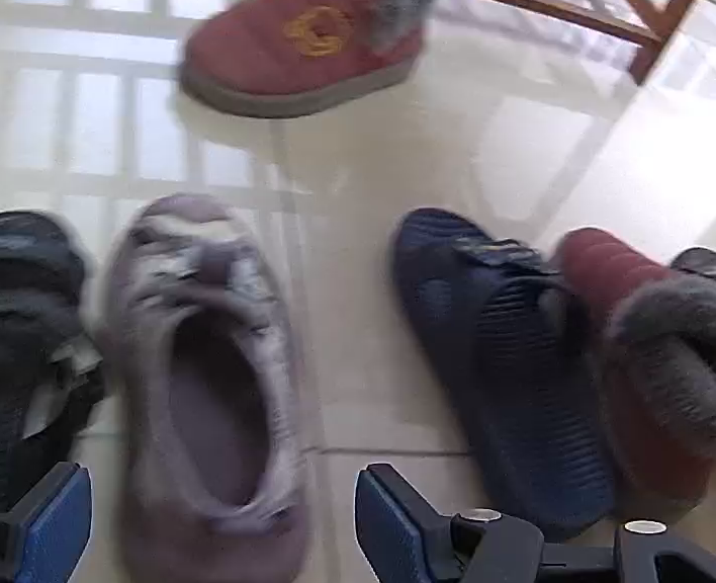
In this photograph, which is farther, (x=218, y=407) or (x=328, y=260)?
(x=328, y=260)

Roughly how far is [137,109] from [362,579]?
0.985 feet

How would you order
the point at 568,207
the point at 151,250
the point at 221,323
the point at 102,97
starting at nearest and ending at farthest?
1. the point at 221,323
2. the point at 151,250
3. the point at 102,97
4. the point at 568,207

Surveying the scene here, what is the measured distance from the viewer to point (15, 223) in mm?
324

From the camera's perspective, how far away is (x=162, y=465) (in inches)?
9.04

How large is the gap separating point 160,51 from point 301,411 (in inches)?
11.02

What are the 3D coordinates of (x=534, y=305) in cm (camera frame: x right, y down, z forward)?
(9.2, 0.7, 38.9)

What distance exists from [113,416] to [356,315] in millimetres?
141

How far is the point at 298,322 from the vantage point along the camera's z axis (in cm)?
38.0

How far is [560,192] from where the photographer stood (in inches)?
21.37

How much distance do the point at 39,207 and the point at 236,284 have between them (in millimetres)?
162

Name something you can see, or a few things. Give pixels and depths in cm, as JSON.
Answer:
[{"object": "matching red slipper", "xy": [315, 31], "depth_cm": 46.1}, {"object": "red fur-lined slipper", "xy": [662, 339], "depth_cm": 34.6}, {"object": "blue slide", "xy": [507, 368], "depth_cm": 37.3}]

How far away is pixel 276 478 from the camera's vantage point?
0.25 meters

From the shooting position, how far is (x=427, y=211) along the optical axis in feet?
1.44

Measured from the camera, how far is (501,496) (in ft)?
1.11

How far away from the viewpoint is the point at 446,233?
431mm

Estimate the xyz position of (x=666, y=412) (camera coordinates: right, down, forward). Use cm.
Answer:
(14.5, 5.5, 33.1)

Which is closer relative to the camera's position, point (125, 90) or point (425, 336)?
point (425, 336)
